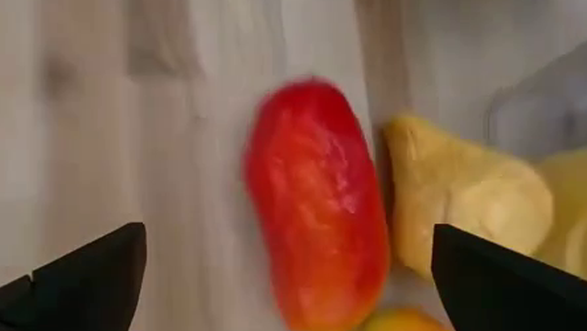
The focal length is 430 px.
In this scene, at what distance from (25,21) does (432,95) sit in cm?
23.5

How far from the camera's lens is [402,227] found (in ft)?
0.70

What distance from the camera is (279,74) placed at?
0.803 ft

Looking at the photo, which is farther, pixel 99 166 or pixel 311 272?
pixel 99 166

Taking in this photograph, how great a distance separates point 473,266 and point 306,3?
8.00 inches

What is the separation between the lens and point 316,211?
18.7 cm

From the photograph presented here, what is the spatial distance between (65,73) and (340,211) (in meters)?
0.16

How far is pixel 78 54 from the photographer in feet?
0.72

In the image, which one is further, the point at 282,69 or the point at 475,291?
the point at 282,69

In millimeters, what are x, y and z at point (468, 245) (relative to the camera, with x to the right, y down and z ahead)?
(37, 17, 94)

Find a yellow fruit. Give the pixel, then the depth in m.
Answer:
(464, 204), 0.192 m

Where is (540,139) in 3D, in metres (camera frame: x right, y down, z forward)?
(0.149, -0.016, 0.275)

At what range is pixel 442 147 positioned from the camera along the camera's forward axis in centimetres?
21.8

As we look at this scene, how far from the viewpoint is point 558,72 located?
28.7 centimetres

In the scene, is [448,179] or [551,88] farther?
[551,88]

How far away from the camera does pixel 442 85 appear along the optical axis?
0.876 feet

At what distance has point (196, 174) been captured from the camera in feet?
0.74

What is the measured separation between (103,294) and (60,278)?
11 millimetres
